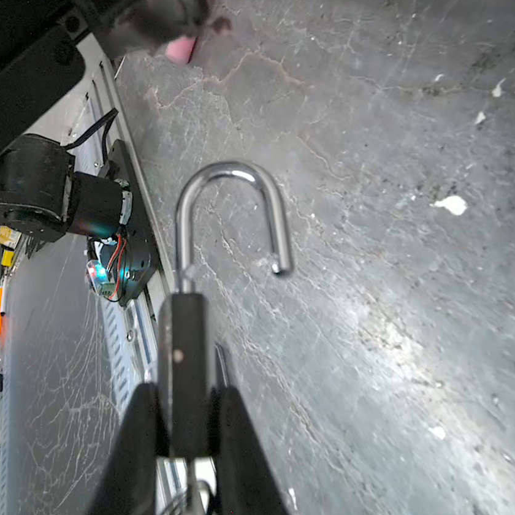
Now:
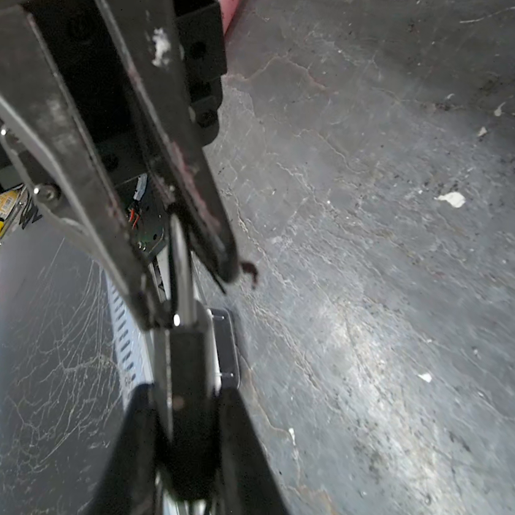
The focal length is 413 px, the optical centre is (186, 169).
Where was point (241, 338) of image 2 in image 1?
[233, 378]
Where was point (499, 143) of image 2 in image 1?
[503, 131]
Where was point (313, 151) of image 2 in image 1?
[293, 157]
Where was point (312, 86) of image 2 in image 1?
[287, 82]
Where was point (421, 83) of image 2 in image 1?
[404, 66]
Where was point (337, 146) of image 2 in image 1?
[318, 149]
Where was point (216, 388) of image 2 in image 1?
on the gripper
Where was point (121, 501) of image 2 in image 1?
on the gripper
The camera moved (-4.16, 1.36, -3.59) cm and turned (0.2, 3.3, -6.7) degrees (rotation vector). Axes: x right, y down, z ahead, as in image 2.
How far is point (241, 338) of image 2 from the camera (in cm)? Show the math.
Same point in image 1: (233, 378)
Lens distortion: small, but non-square pixels can throw off triangulation
Depth ≈ 31.0 cm
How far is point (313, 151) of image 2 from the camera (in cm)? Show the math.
Same point in image 1: (293, 157)
Lens distortion: small
With the camera's turn undone = (293, 157) rotated by (-0.2, -3.3, 6.7) degrees = (269, 170)
Shift in x = 269 - 313 = -44 px
Pixels from centre = 269 - 186 = 83 px
Depth = (focal length × move right - pixels from centre × move ahead) / shift = (413 × (-4.16) - 83 × (-3.59)) / (-44) = (-1718.08 - (-297.97)) / (-44) = -1420.11 / (-44) = 32.3 cm
